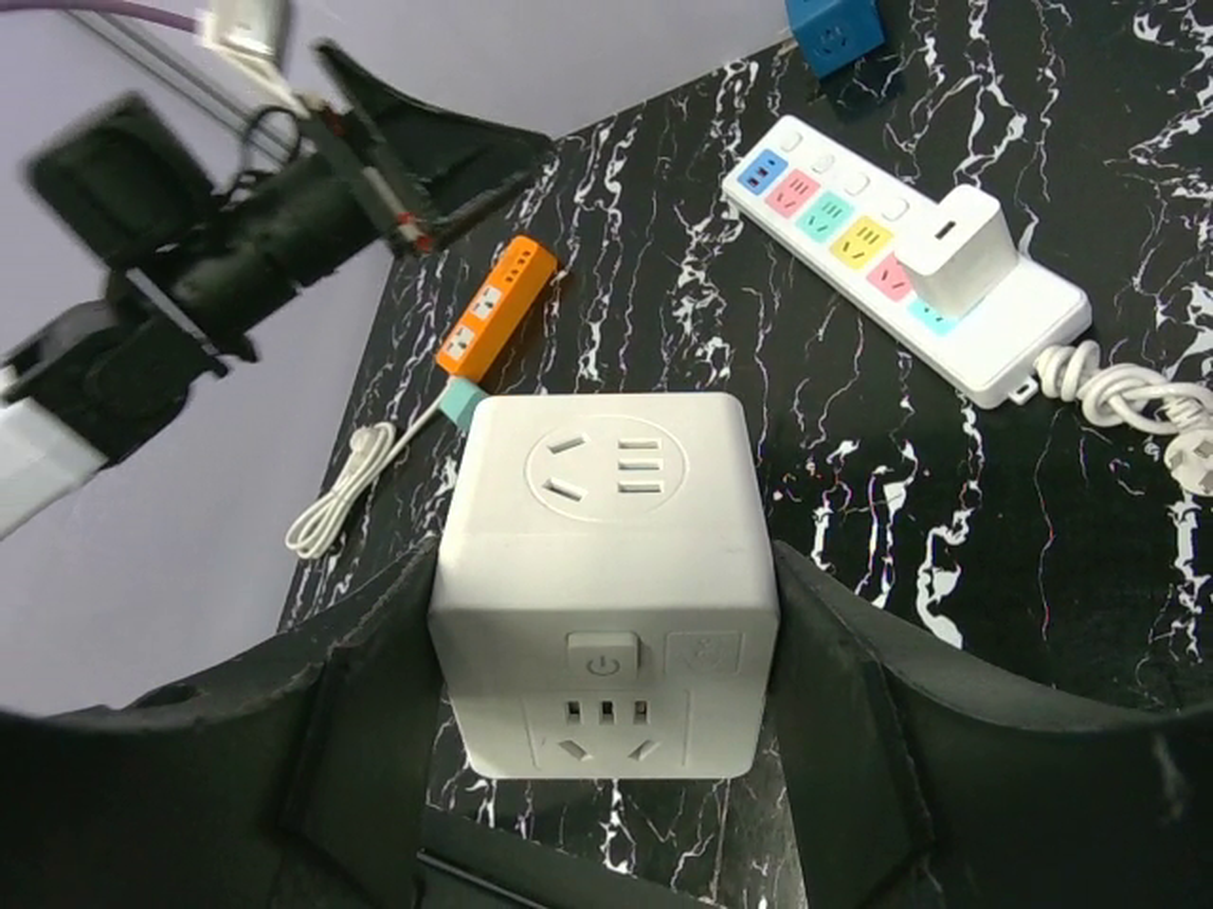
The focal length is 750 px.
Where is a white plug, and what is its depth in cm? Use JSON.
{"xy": [958, 249], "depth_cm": 40.0}
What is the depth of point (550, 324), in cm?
73.2
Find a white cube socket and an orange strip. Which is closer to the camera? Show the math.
White cube socket: pixel (607, 570), depth ~ 12.3 cm
Orange strip: pixel (497, 305), depth ~ 74.3 cm
Depths: 12.3 < 74.3
Closer to the camera: white cube socket
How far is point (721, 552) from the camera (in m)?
0.125
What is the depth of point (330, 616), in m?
0.103
